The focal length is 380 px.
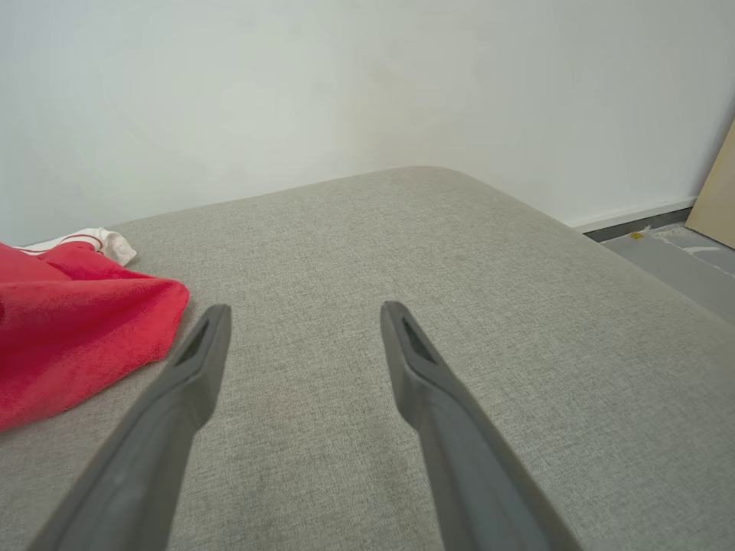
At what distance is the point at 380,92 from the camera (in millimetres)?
590

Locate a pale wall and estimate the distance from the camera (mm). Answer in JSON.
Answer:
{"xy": [211, 92], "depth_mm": 506}

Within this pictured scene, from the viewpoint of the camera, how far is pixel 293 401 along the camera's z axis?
181 millimetres

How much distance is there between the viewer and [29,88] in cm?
42.4

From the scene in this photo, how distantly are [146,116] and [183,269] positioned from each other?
0.344 meters

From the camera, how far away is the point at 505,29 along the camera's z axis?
0.610 metres

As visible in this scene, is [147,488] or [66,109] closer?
[147,488]

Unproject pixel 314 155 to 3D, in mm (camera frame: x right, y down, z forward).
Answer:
(-85, -189, 598)

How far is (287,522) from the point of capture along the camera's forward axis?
13.9 centimetres

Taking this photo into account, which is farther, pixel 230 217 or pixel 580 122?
pixel 580 122

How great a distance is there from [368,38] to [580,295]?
0.473 meters

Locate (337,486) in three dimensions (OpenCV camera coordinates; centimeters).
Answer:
(-1.3, 9.0, 15.1)

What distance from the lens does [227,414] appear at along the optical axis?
0.173 m

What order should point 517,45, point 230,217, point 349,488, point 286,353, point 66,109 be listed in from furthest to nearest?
1. point 517,45
2. point 66,109
3. point 230,217
4. point 286,353
5. point 349,488

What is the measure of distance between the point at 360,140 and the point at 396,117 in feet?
0.216

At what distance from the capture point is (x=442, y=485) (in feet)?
0.220

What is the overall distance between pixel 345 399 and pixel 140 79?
0.515 m

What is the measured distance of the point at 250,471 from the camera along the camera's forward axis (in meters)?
0.153
